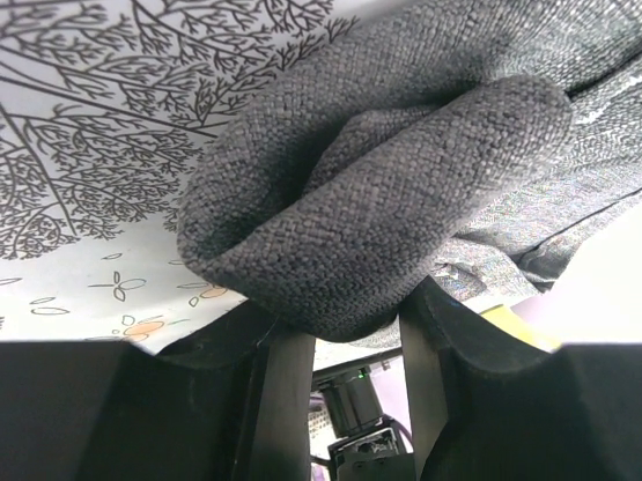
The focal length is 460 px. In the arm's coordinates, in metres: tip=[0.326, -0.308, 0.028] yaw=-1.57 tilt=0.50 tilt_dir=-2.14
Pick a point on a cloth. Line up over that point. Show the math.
Cloth: pixel (622, 27)
Spot straight below the gripper: (347, 242)
Gap right in the image ≈ 0.056 m
Gap up in the image ≈ 0.080 m
Image right, in the arm's axes = (cos(yaw), sin(yaw)) = (cos(-1.57), sin(-1.57)) = (0.001, -1.000)
Image up, in the arm's axes = (-sin(yaw), cos(yaw)) = (1.000, 0.001)
Move = gap right × image right + gap up × image up = 0.056 × (0.001, -1.000) + 0.080 × (1.000, 0.001) = (0.080, -0.056) m
Target = tip + move = (0.326, -0.308) + (0.080, -0.056) = (0.406, -0.364) m
Length of the move = √(0.080² + (-0.056)²) = 0.098 m
Lined up before the move (within 0.02 m)? 0.098 ≥ 0.02, so no
